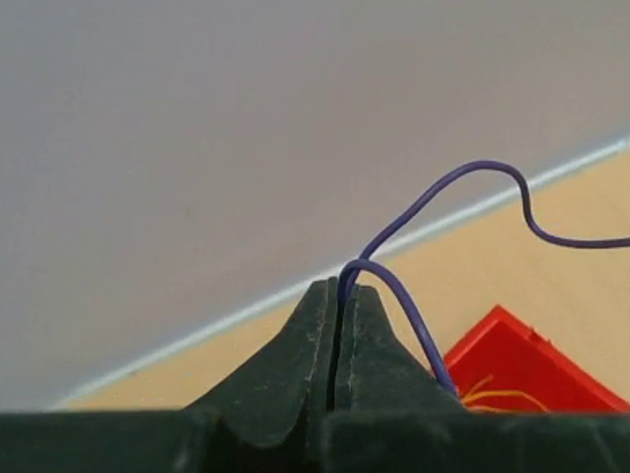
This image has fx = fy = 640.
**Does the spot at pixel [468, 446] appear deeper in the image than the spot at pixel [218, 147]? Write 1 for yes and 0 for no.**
0

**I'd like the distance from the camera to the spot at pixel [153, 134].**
38.1 cm

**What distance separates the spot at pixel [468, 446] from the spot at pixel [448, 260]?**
52.4 cm

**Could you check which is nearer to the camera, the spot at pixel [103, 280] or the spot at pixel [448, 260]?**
The spot at pixel [103, 280]

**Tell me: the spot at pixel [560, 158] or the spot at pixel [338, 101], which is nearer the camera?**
The spot at pixel [338, 101]

